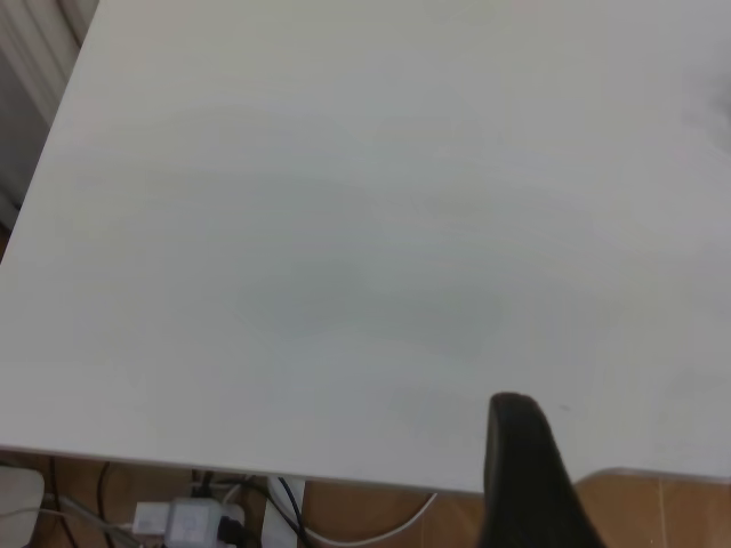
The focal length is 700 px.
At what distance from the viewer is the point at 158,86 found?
1.984 ft

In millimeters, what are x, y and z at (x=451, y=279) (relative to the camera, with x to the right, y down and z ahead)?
(58, -2, 521)

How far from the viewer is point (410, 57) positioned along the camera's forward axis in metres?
0.611

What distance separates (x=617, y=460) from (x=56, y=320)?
404mm

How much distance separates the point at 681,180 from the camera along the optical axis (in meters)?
0.551

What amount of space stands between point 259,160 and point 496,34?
23.8 centimetres

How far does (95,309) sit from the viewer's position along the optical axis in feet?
1.696

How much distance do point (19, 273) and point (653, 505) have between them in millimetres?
1098

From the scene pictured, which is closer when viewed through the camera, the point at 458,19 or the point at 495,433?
the point at 495,433

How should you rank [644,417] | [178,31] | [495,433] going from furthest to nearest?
[178,31] > [644,417] > [495,433]

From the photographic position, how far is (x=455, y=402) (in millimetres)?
481

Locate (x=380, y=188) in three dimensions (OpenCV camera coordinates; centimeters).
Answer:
(0.6, -7.5, 55.6)

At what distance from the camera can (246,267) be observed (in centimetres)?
52.9

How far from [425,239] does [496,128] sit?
11.9 cm

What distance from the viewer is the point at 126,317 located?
51.4 cm

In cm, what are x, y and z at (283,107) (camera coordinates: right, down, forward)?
(-7.6, -14.8, 59.2)

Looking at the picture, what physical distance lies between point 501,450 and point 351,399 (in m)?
0.387

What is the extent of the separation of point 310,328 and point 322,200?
109mm

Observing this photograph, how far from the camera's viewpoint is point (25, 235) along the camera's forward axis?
54.5 centimetres

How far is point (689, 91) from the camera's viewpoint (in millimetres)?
587

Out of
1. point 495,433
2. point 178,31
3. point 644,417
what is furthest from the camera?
point 178,31

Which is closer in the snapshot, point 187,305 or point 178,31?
point 187,305

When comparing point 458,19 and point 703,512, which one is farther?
point 703,512
